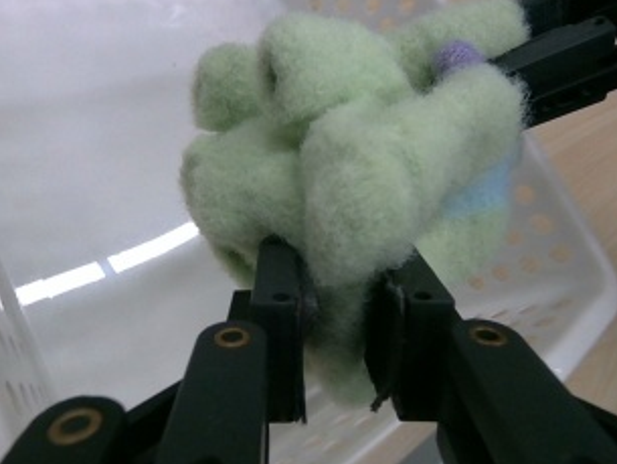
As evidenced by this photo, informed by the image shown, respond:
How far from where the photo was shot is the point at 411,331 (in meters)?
0.070

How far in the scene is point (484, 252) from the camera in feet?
0.377

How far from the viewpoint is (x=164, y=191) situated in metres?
0.198

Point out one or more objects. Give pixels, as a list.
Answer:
- glove [353,165]

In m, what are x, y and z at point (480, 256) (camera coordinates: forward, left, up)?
(0.115, -0.044, -0.006)

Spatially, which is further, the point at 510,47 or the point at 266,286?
the point at 510,47

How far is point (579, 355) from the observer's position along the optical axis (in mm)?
159

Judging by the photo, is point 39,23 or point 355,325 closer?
point 355,325

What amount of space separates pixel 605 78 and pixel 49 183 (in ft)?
0.644

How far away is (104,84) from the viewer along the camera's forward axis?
20.3cm

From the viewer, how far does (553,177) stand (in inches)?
7.47

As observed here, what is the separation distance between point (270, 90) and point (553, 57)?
7.9 centimetres

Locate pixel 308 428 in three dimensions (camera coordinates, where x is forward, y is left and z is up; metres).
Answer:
(0.186, 0.000, -0.084)

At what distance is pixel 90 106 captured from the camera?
19.6 centimetres

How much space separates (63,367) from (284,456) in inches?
3.57

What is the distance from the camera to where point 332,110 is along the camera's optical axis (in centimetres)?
8.4

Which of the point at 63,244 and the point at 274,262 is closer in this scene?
the point at 274,262
